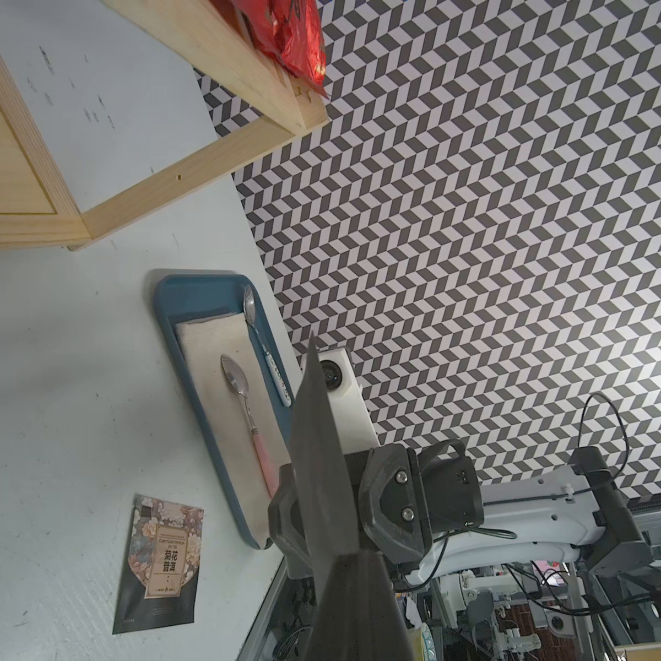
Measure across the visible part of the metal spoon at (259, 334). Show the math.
Physical size ≈ 18.4 cm
Edges: (244, 290), (284, 405)
Size in pixels = √((284 - 244)² + (405 - 290)²) = 122 px
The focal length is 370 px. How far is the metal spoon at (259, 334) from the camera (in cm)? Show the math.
Depth = focal length · physical size / size in pixels = 370 · 18.4 / 122 = 55.8 cm
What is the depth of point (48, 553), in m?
0.234
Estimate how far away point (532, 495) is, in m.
0.364
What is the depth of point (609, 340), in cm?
63.2
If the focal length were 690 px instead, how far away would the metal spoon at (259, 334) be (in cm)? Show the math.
Depth = focal length · physical size / size in pixels = 690 · 18.4 / 122 = 104.1 cm
